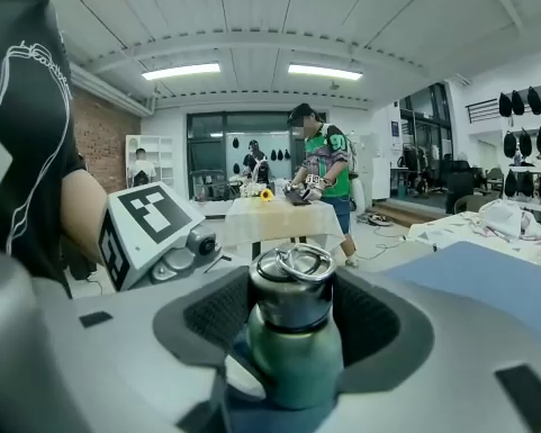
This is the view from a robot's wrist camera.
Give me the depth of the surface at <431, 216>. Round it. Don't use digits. one hundred ninety-two centimetres
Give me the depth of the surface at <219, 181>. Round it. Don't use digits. three hundred ninety-three centimetres
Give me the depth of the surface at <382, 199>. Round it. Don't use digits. three hundred fifty-six centimetres
